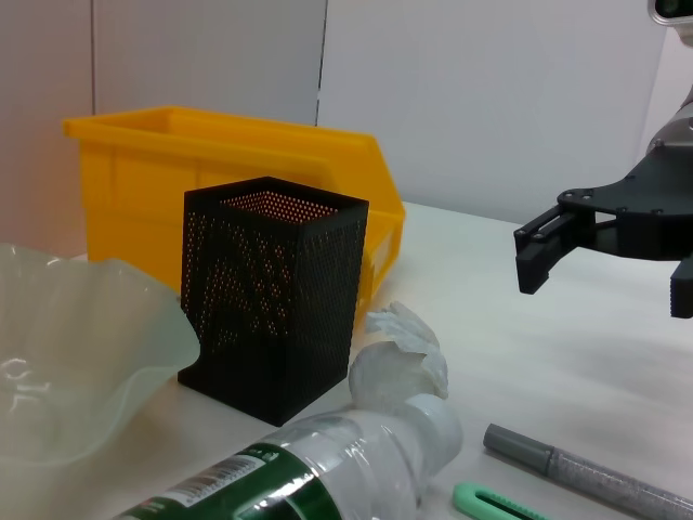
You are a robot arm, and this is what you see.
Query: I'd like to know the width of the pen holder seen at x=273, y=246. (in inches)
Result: 3.7 inches, roughly.
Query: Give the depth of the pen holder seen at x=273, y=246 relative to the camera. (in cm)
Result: Its depth is about 30.4 centimetres.
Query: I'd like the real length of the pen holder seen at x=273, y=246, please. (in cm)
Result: around 13.5 centimetres
